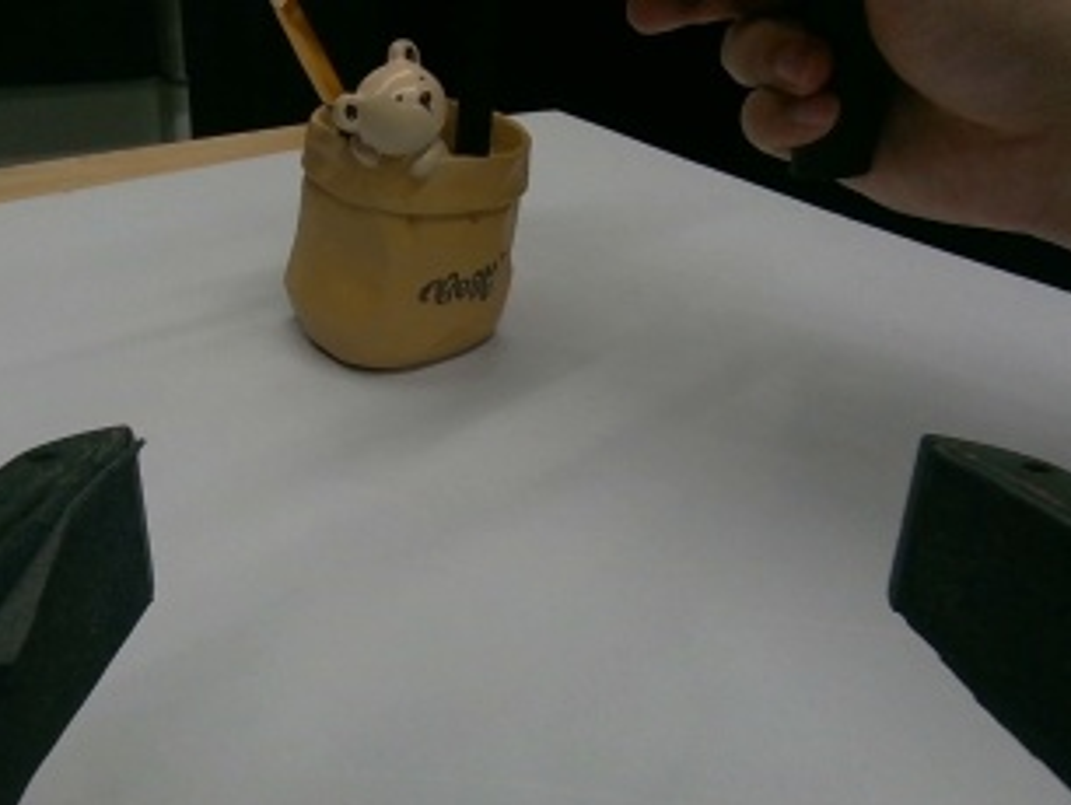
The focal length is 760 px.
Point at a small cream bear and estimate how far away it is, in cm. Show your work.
Pixel: (393, 113)
Endpoints: (359, 160), (438, 80)
Apparent size = √((438 − 359)² + (160 − 80)²) = 112 px
Actual size ≈ 3.3 cm
Distance = focal length × actual size / apparent size = 760 × 3.3 / 112 = 22.4 cm
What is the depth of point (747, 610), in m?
0.207
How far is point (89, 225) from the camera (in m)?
0.342
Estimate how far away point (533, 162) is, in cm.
49.8
